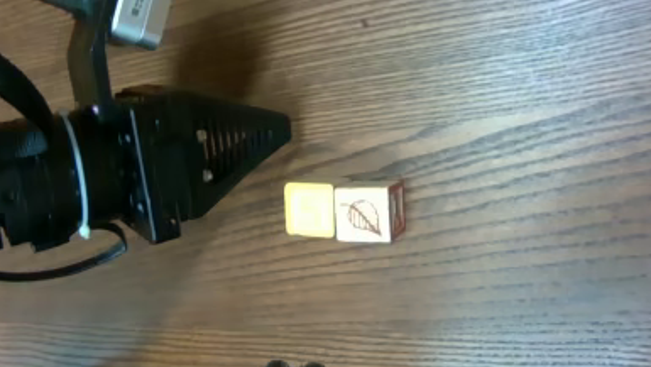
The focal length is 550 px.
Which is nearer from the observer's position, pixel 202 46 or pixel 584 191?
pixel 584 191

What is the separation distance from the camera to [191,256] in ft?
1.264

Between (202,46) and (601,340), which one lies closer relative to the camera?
(601,340)

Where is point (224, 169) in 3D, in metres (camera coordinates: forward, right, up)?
(0.289, -0.054, 0.007)

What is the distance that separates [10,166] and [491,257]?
0.785 ft

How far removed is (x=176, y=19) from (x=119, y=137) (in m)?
0.148

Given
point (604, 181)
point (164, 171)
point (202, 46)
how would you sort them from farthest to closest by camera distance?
point (202, 46) > point (604, 181) > point (164, 171)

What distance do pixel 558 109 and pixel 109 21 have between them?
21.8 centimetres

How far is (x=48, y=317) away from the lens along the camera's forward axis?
1.506 feet

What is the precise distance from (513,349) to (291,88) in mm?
195

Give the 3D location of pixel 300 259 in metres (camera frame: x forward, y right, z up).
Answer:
(0.350, -0.017, -0.049)

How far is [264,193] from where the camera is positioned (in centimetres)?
35.4

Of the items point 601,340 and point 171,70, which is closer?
point 601,340

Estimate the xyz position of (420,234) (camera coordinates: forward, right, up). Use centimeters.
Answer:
(31.5, 5.3, -2.9)

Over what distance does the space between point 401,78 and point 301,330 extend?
171mm

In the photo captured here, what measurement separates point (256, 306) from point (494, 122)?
193mm

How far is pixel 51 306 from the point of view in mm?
455

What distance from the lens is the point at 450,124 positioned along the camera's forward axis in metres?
0.301

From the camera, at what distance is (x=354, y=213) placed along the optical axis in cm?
29.7

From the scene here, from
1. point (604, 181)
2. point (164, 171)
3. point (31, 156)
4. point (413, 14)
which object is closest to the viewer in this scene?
point (31, 156)

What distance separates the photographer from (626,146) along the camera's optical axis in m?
0.268

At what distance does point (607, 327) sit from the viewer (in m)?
0.282

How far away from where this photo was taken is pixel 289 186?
31.1 centimetres
